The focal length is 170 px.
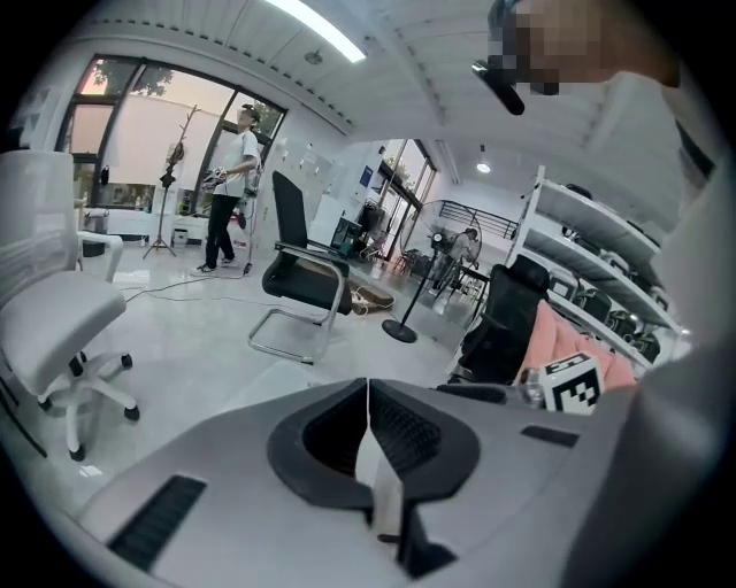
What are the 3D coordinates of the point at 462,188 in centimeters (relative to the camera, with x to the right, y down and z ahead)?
(440.0, -483.7, 679.2)

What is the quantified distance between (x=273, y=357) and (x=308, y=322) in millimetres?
537

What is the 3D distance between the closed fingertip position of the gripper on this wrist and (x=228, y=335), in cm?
125.2

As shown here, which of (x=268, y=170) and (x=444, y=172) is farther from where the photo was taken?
(x=444, y=172)

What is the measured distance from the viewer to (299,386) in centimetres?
55.3

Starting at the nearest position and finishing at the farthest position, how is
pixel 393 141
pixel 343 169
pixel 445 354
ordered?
pixel 445 354
pixel 343 169
pixel 393 141

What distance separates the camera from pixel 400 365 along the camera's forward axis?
1365 mm

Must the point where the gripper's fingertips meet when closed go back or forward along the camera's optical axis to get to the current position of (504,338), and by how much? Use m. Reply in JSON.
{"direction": "forward", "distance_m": 0.714}

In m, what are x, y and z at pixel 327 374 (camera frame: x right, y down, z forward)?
(-0.254, 0.513, 1.006)

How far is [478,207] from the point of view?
641.1 centimetres

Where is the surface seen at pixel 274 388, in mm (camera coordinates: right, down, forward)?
(-310, 319, 491)

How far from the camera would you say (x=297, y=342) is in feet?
3.84

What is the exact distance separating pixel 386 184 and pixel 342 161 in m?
2.24

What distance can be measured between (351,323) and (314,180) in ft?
8.27

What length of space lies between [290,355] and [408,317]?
66.60 inches

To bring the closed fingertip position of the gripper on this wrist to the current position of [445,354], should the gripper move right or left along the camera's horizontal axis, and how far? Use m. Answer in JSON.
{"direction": "right", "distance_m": 0.882}

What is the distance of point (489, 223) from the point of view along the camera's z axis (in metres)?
6.16

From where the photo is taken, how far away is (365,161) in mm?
3644

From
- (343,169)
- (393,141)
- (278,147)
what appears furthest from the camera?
(393,141)

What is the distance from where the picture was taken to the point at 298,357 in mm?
1006

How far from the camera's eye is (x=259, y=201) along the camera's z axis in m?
2.27

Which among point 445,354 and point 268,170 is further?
point 268,170

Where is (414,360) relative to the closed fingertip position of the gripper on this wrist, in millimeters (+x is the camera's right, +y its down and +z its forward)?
(421, 572, 1408)

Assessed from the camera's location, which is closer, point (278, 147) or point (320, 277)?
point (320, 277)

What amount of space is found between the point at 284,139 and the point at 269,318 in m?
2.67

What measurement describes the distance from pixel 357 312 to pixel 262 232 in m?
1.97

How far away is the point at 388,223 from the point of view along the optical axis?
515.7cm
